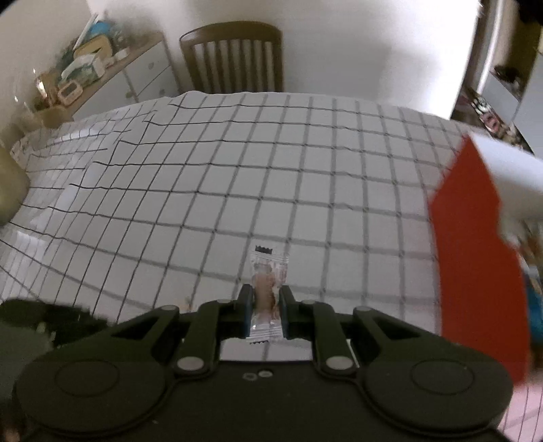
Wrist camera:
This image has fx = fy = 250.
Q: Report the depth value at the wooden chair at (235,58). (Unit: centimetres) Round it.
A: 84 cm
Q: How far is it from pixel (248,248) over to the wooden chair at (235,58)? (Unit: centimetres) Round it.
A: 93 cm
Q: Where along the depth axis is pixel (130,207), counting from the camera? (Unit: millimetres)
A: 288 mm
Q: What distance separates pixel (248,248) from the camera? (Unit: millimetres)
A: 241 mm
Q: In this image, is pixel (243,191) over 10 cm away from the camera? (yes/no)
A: yes
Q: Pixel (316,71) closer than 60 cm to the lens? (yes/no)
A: no
